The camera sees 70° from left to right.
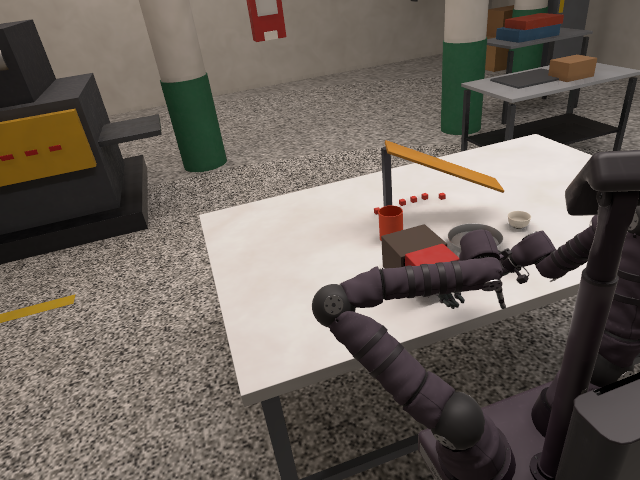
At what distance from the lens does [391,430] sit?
7.040ft

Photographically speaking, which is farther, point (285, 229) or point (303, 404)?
point (303, 404)

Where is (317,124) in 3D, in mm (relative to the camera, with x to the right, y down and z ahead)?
(-34, -1583, 6313)

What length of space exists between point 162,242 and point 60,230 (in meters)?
0.88

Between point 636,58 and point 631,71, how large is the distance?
3708 millimetres

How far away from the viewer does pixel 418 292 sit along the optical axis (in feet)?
3.34

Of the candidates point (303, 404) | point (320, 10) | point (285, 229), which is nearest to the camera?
point (285, 229)

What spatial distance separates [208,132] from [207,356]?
121.64 inches

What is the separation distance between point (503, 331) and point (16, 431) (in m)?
2.66

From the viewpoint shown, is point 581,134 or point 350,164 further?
point 350,164

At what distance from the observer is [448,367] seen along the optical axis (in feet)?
7.97

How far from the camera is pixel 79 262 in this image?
380.2 cm

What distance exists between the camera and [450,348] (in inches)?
100.04

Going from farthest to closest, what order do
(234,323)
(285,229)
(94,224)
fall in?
(94,224)
(285,229)
(234,323)

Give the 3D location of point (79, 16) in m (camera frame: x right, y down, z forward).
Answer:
(-3.811, -3.541, 7.297)

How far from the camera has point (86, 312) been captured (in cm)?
319.9

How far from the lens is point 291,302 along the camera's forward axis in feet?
5.45

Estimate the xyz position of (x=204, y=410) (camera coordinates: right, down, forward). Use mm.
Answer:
(-593, 875, 2364)

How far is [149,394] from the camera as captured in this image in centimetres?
249.7

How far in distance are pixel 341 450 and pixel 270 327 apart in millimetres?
884

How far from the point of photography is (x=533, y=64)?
6811mm

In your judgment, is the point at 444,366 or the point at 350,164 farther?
the point at 350,164

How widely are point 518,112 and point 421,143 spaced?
1541 millimetres
